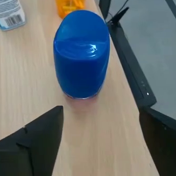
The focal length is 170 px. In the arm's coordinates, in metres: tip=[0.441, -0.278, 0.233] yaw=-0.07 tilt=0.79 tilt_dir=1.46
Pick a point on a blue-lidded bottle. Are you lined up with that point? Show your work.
Blue-lidded bottle: pixel (81, 53)
Going straight down, the gripper lands at: (94, 132)
Gap right in the image ~ -0.016 m
Gap up in the image ~ 0.036 m
Image right, in the arm's axes = (cos(yaw), sin(yaw)) = (cos(-0.07), sin(-0.07)) = (0.998, -0.070)
Image up, in the arm's axes = (-sin(yaw), cos(yaw)) = (0.070, 0.998)
Move = gap right * image right + gap up * image up = -0.016 * (0.998, -0.070) + 0.036 * (0.070, 0.998) = (-0.013, 0.037) m
New position = tip + move = (0.441, -0.278) + (-0.013, 0.037) = (0.428, -0.241) m
Distance to move = sqrt((-0.013)**2 + 0.037**2) = 0.039 m
Lined up (within 0.02 m)? 0.039 >= 0.02, so no
